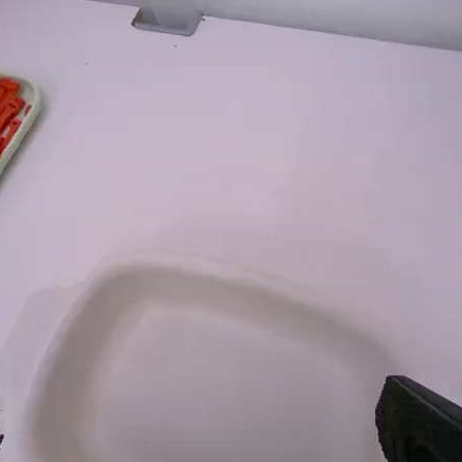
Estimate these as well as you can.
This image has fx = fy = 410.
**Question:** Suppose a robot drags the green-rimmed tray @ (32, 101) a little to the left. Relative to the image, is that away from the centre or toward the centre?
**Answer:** away from the centre

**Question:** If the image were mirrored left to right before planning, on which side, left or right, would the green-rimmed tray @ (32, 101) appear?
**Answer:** right

